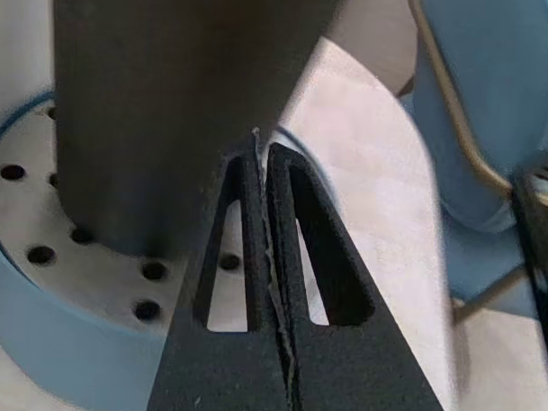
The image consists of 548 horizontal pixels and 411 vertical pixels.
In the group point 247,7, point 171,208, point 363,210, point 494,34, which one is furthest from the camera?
point 494,34

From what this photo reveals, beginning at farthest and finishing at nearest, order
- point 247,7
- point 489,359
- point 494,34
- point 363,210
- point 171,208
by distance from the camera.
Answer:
point 489,359 > point 494,34 > point 363,210 > point 171,208 > point 247,7

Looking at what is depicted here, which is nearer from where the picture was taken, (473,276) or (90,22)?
(90,22)

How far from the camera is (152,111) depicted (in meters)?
0.132

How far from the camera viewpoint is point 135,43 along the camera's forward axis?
0.121 metres

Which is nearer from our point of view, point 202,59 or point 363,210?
point 202,59

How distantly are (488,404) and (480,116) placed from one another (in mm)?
666

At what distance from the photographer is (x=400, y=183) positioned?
0.325 m

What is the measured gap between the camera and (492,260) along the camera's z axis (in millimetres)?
821

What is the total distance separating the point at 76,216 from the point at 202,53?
0.270 feet

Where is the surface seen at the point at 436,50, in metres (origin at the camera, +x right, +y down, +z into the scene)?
(0.252, -0.244, 0.931)

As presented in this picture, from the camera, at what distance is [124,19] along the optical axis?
0.388 ft

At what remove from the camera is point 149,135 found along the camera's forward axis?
0.138m

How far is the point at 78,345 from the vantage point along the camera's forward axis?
6.64 inches

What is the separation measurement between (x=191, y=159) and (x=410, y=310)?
154mm

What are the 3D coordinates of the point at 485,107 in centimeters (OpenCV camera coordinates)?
(26.5, -12.6, 76.5)

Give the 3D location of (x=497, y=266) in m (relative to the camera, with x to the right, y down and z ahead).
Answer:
(0.296, 0.080, 0.820)

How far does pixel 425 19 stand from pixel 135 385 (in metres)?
0.942

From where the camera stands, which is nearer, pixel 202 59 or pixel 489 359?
pixel 202 59

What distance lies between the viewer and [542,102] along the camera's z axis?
2.142ft

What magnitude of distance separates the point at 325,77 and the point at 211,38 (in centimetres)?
27.4

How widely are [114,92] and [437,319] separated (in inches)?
7.27

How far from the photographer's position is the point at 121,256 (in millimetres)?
177
